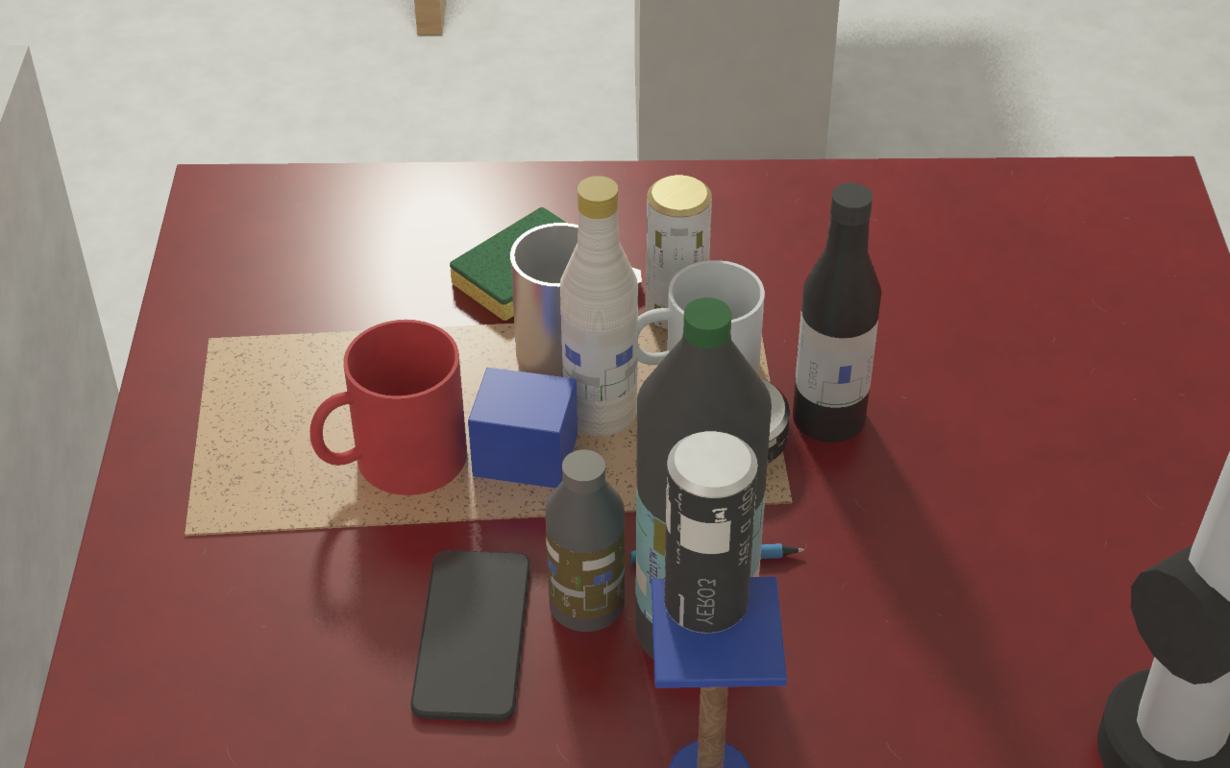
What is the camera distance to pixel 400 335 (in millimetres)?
1501

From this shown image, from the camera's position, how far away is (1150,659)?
1.390 metres

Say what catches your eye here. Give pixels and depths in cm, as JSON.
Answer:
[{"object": "bottle", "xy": [601, 315], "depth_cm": 145.9}, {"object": "block", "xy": [523, 426], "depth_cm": 146.8}]

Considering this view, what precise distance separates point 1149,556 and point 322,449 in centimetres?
63.8

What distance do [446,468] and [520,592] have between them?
132 mm

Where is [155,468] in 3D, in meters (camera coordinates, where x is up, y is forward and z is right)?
(-0.067, 1.530, -0.368)

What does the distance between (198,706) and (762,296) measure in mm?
545

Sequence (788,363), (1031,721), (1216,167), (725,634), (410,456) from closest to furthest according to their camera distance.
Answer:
(725,634)
(1031,721)
(410,456)
(788,363)
(1216,167)

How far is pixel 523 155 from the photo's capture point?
10.452 feet

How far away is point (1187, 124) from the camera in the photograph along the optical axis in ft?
10.627

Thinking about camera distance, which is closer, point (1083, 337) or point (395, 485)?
point (395, 485)

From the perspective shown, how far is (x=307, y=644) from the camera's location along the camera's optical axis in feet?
4.601

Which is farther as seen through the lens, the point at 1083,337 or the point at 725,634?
the point at 1083,337

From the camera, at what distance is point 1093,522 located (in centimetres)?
148.4

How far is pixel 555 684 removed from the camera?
1376 mm

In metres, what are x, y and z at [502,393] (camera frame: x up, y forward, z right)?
(-0.007, 1.495, -0.088)

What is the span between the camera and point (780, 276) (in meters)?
1.694

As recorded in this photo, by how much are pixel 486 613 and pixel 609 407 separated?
0.695 ft
